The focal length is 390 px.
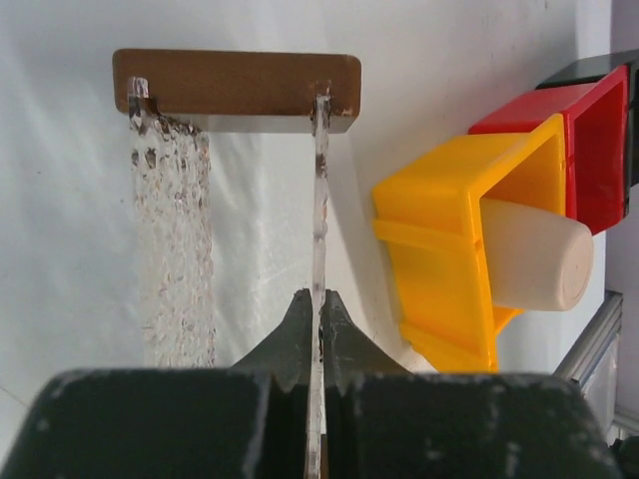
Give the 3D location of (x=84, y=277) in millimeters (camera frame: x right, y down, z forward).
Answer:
(-100, 15, 162)

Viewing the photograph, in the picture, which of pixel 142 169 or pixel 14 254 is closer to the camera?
pixel 142 169

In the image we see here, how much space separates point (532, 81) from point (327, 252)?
11.23 inches

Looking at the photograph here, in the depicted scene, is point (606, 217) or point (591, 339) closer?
point (606, 217)

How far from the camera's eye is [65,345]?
161mm

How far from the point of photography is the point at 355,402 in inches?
1.41

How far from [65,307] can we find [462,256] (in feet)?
0.641

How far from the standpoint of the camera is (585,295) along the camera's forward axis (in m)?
0.588

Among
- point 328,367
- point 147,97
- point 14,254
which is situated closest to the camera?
point 328,367

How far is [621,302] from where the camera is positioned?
0.698 metres

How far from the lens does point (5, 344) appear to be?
0.149 meters

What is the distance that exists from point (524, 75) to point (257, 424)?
0.417 m

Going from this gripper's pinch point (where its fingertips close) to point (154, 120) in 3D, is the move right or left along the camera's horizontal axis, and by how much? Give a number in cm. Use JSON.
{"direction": "left", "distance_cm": 4.8}

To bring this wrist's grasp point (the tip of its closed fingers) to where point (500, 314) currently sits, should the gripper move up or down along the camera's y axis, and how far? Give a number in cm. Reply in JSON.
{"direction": "down", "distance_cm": 3.2}

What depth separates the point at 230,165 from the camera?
0.636 ft

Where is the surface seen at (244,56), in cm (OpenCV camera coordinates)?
(-2.2, -5.2, 10.9)

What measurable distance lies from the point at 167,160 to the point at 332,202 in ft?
0.413

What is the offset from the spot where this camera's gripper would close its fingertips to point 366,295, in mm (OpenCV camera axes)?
(33, 20, 124)

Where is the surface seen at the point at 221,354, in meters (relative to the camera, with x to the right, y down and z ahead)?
(-0.055, 0.060, 0.209)

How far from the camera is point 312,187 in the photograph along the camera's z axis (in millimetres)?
227

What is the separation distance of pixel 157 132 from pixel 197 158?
4.4cm

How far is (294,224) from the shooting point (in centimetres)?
22.5

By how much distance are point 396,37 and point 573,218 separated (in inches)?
7.31

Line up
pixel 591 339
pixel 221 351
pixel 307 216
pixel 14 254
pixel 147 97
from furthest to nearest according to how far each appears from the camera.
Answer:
pixel 591 339
pixel 307 216
pixel 221 351
pixel 14 254
pixel 147 97

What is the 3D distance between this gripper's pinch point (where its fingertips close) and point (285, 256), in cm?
7.8

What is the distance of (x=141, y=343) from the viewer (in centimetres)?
18.1
